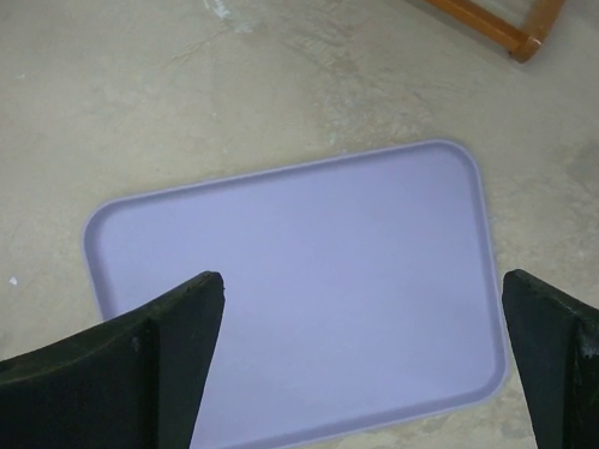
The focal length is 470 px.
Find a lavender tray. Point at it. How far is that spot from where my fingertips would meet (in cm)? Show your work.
Where the fingertips would meet: pixel (362, 278), depth ≈ 15.0 cm
Lavender tray: pixel (298, 294), depth ≈ 37.8 cm
Ahead = object depth − fingertip depth = 37.8 − 15.0 = 22.8 cm
Right of the fingertips ≈ -5.3 cm
Down from the fingertips ≈ 3.7 cm
Straight-line distance = √(ahead² + right² + down²) = √(22.8² + (-5.3)² + 3.7²) = 23.7 cm
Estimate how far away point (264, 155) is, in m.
0.366
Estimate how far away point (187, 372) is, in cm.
11.9
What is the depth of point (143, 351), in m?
0.096
